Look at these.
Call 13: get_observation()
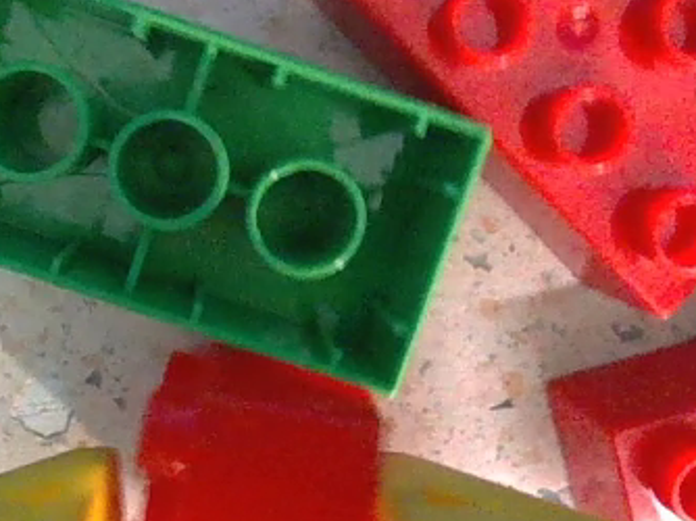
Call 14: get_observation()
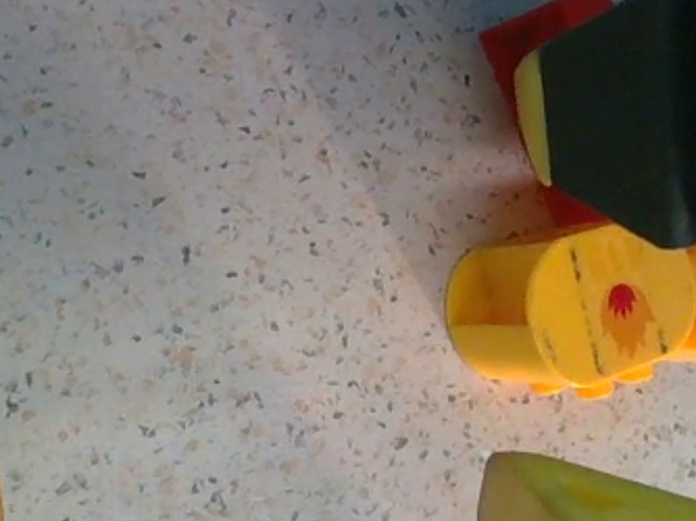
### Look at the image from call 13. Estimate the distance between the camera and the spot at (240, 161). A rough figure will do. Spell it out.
one hundred five millimetres

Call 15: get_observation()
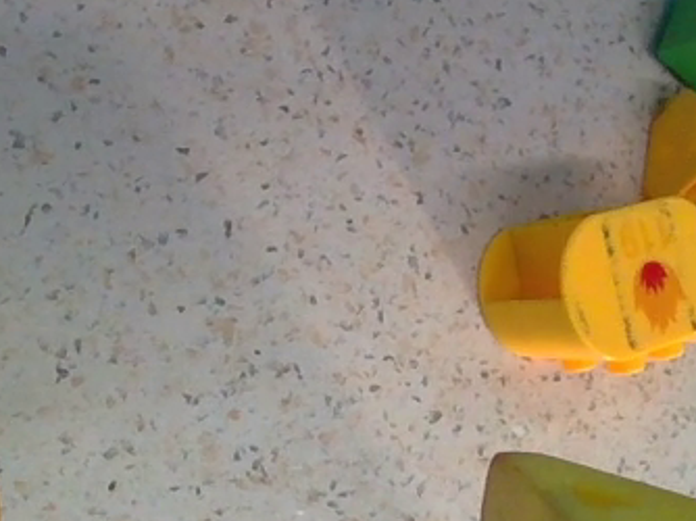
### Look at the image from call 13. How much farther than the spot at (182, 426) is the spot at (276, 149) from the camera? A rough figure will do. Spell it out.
twenty-two millimetres

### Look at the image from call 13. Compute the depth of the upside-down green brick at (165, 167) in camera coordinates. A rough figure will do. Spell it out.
ninety-nine millimetres

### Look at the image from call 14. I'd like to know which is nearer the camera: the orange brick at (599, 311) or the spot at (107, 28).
the spot at (107, 28)

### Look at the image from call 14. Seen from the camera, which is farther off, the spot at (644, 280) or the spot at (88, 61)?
the spot at (644, 280)

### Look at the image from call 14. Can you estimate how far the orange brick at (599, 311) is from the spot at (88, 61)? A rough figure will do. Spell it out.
one hundred forty-two millimetres

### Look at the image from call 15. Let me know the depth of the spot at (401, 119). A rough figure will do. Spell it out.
two hundred twenty-eight millimetres

